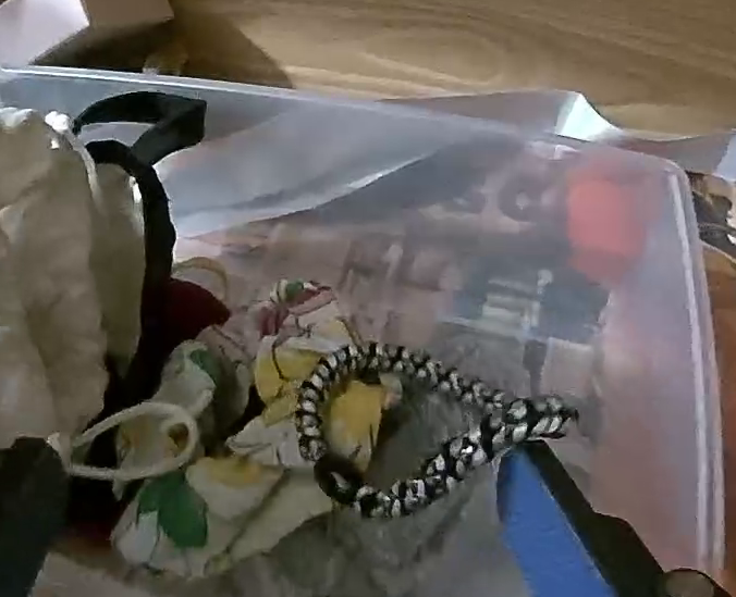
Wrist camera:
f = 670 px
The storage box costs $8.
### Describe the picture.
A translucent plastic container holds a black and white braided loop, a floral-patterned fabric item, and cream fabric with a black strap.

### Which is the closer of the two, point [721, 2] or the floral cloth at [254, 464]?
The floral cloth at [254, 464].

### Tell me the distance between point [721, 2] and the bin at [700, 323]. Answer in mm.
About 167 mm.

### What is the distance between the camera and the bin at [700, 323]? Answer in mm.
About 144 mm.

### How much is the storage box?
The storage box costs $8.

### Which has the lower depth value, point [27, 7] or point [234, 409]?
Point [234, 409].

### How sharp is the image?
The image is somewhat soft and grainy, with blurry details.

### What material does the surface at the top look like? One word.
Wood

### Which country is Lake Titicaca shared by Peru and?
Bolivia

